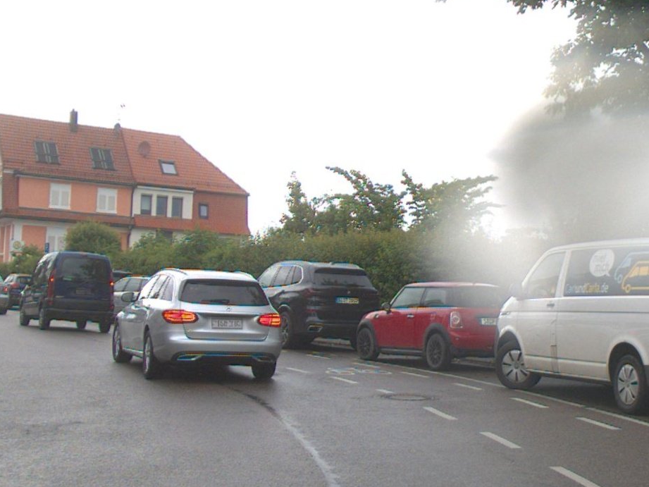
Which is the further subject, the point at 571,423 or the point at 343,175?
the point at 343,175

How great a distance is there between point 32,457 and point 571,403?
7022 mm

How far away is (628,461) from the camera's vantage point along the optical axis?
9.71 metres

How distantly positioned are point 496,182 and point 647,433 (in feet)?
83.6

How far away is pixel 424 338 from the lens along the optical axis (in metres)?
19.2

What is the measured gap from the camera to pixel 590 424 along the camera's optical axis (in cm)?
1215

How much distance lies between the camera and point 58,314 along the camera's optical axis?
27359 millimetres

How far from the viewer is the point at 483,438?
36.2ft

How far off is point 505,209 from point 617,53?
17908mm

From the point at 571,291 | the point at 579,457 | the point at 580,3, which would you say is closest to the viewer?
the point at 579,457

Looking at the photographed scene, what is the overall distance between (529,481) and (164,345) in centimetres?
747

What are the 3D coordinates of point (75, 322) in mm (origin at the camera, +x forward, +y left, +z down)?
(27938, 5837, 1787)

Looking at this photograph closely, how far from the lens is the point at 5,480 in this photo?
9.06 m

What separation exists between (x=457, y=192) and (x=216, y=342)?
16484mm

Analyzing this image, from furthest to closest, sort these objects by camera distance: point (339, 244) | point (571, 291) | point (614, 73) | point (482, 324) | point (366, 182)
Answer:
point (366, 182) > point (339, 244) > point (614, 73) > point (482, 324) > point (571, 291)

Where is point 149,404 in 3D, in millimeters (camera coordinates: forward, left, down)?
(13634, 2031, 1787)

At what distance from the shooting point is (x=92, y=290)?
27.6 metres

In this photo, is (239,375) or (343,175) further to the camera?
(343,175)

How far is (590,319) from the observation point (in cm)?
1370

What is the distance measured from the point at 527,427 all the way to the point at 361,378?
19.6ft

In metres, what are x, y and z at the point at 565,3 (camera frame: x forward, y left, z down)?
(17.51, -3.74, -3.58)

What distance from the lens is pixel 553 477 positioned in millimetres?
8912

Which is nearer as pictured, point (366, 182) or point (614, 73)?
point (614, 73)
